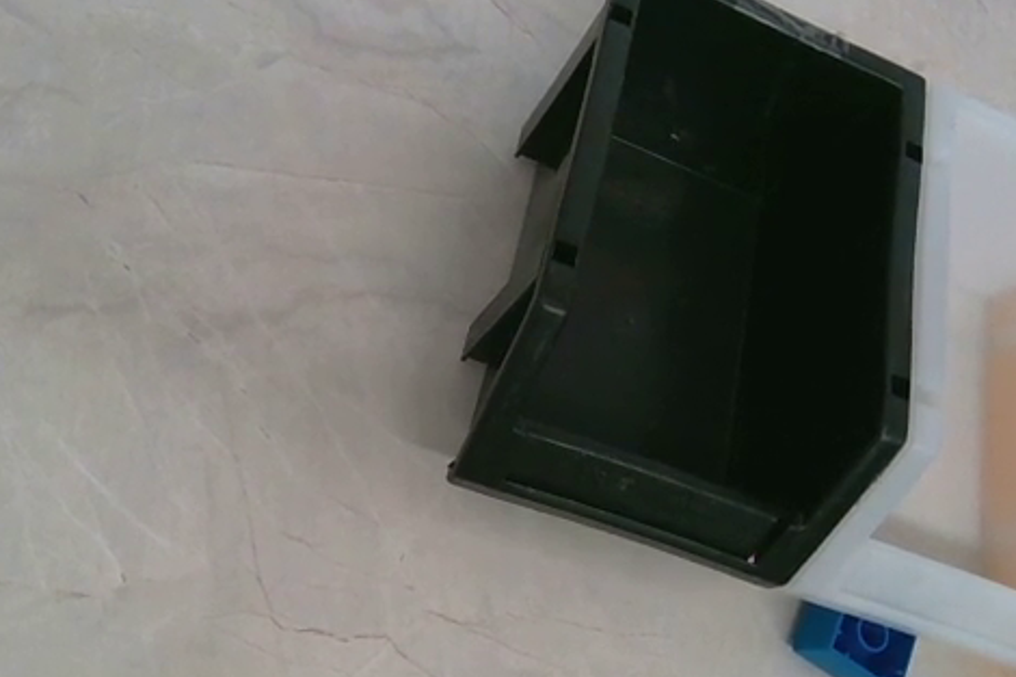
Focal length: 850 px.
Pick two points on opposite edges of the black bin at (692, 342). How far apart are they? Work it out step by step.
Real span ~ 18.4 cm
Opposite edges: (632, 536), (800, 20)
Span in the image = sqrt((800 - 632)**2 + (536 - 20)**2) = 543 px
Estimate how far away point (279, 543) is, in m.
0.27
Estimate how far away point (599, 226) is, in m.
0.33
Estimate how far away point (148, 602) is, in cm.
25.3
